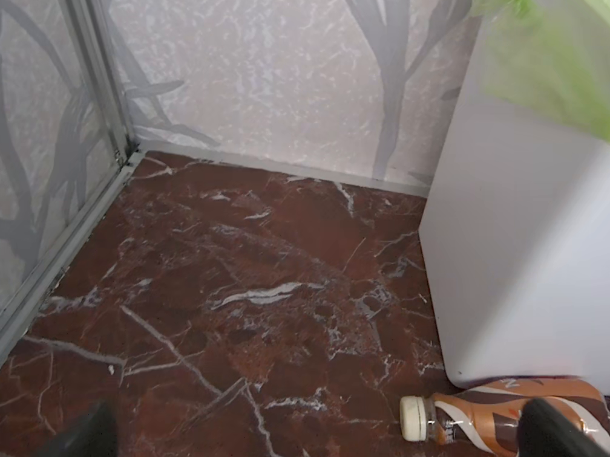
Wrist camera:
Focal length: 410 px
**Work out whether the surface at (373, 162) or the surface at (552, 171) is the more distant one.**
That would be the surface at (373, 162).

**Which is the more faraway one, the surface at (502, 376) or the surface at (315, 269)?**
The surface at (315, 269) is further away.

**Determine whether the surface at (208, 456) or the surface at (279, 6) is closer to the camera.**
Looks like the surface at (208, 456).

**From the camera, how far is the surface at (71, 72)?**
51.2 cm or so.

**how far is the surface at (552, 171) from the surface at (71, 72) in real life**
About 54.3 cm.

